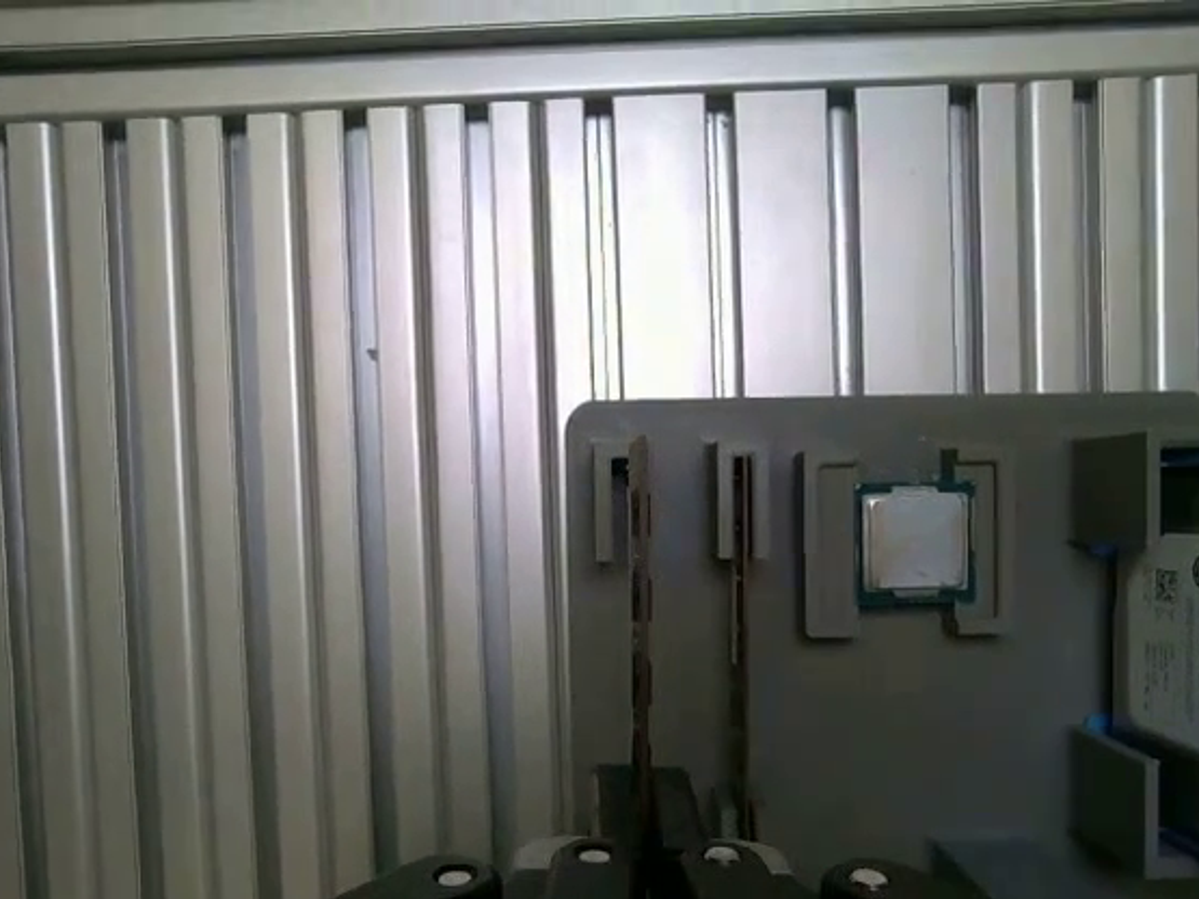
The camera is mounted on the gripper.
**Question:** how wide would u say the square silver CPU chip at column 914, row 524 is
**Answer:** Maybe 1.3 in.

